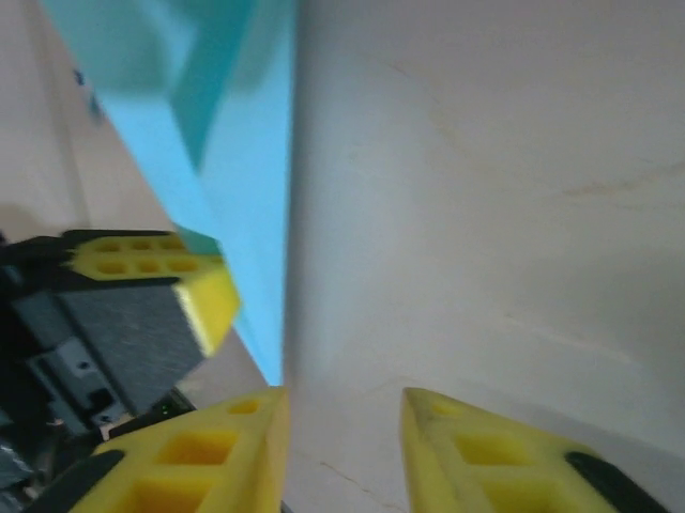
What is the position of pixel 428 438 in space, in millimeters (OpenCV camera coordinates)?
(15, 30, 69)

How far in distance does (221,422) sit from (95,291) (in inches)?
3.31

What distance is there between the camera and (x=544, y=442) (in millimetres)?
67

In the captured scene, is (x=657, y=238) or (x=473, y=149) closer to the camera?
(x=657, y=238)

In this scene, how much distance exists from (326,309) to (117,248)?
0.293ft

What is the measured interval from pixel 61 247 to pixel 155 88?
72 mm

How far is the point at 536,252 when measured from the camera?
10.9 cm

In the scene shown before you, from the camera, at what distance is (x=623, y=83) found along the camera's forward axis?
0.086 metres

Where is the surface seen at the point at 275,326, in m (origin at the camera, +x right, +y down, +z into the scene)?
(-0.028, 0.030, 0.181)

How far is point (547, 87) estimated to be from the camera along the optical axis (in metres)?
0.097

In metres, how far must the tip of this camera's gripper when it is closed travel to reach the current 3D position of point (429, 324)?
0.058

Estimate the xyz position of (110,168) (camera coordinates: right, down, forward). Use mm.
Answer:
(-236, -91, 428)

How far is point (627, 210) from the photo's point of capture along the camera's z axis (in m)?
0.091

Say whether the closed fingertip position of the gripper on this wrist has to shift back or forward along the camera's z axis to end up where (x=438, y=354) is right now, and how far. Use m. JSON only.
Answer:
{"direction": "forward", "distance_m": 0.049}

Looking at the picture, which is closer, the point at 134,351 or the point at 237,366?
the point at 134,351

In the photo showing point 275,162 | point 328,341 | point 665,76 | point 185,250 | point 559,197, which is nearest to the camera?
point 665,76

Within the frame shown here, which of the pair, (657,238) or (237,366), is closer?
(657,238)

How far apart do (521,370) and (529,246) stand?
0.122 ft

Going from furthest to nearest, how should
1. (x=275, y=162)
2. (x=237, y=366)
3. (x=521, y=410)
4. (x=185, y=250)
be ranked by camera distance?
1. (x=237, y=366)
2. (x=185, y=250)
3. (x=275, y=162)
4. (x=521, y=410)

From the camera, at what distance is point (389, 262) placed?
0.494 ft

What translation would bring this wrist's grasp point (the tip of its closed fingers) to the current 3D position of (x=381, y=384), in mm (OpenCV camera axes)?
(15, 18, 77)

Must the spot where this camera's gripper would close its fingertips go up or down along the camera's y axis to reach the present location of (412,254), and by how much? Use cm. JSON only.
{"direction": "up", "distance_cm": 3.4}

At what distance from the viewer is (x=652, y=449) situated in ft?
0.323

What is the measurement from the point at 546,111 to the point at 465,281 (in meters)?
0.052

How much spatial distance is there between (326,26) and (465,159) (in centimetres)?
7.2

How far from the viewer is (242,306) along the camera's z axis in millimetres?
171

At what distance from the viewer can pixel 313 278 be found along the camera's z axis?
191 mm
